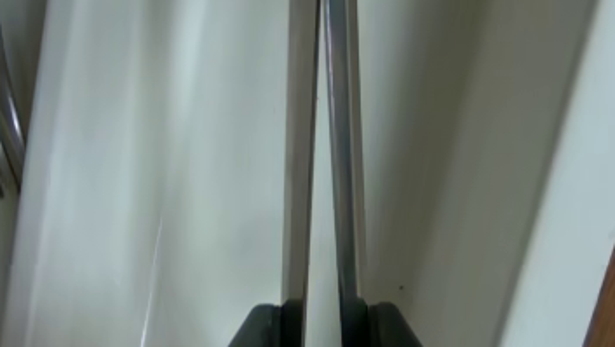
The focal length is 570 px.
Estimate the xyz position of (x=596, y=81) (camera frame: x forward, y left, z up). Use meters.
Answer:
(0.103, -0.055, 0.017)

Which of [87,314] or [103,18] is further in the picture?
[87,314]

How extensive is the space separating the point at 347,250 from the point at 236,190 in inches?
1.35

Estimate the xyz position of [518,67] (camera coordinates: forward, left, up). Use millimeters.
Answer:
(127, -49, 25)

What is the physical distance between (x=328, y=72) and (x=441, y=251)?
0.185 ft

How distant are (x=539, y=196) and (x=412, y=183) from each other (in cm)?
4.6

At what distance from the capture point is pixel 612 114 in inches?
4.12

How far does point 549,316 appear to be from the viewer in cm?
11.4

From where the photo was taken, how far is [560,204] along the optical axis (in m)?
0.110

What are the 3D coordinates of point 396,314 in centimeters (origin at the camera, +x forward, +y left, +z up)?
(8.8, -1.4, -2.2)

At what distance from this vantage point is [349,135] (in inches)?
5.92

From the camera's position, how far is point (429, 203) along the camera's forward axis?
0.153 m

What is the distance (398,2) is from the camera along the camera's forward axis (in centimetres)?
14.3

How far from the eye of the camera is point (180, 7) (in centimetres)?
14.3

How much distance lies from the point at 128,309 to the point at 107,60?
7.0cm

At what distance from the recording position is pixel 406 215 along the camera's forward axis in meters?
0.154

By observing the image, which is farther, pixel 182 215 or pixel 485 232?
pixel 182 215

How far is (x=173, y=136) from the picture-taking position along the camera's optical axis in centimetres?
15.3

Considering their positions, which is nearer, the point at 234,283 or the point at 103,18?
the point at 103,18
